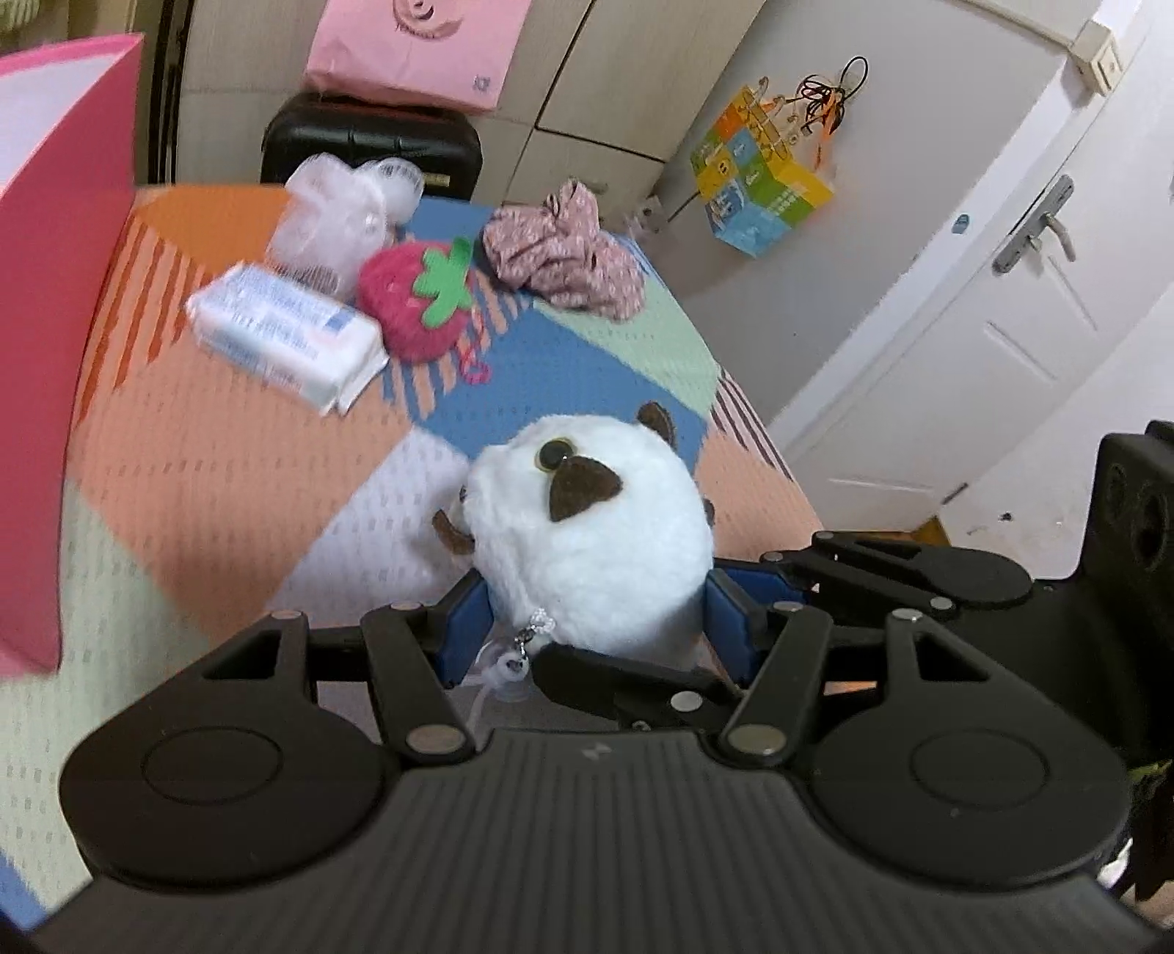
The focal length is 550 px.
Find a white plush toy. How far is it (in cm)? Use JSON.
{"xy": [588, 529], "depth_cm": 13.1}
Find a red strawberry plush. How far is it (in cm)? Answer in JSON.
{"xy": [423, 298], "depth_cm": 22.3}
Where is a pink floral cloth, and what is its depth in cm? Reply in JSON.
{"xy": [566, 250], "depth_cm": 28.1}
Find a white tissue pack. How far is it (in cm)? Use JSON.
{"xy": [287, 331], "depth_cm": 19.1}
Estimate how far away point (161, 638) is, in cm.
12.3
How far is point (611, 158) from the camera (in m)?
1.060
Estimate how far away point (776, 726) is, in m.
0.060
